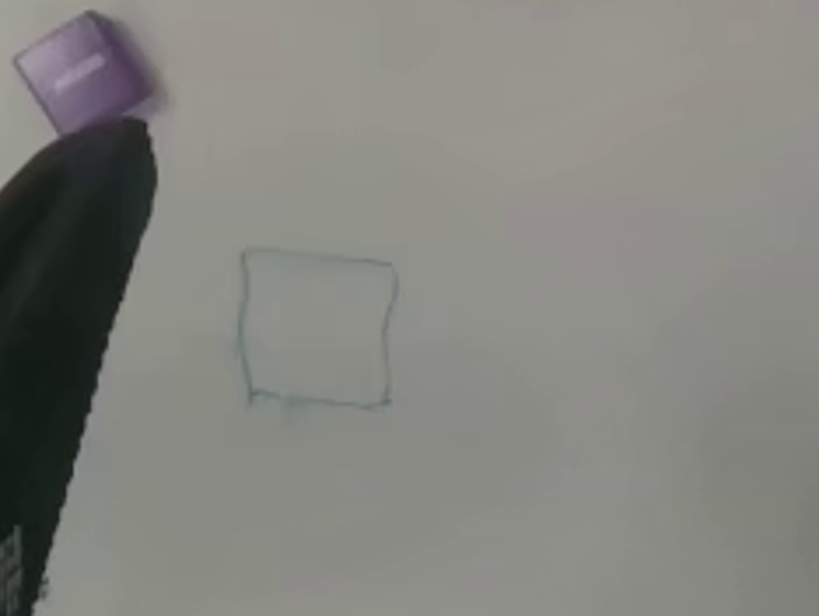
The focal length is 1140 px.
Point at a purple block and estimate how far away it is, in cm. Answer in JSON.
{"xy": [78, 68], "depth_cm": 35.1}
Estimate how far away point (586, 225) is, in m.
0.373
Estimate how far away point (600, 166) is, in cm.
37.3
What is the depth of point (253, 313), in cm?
37.0
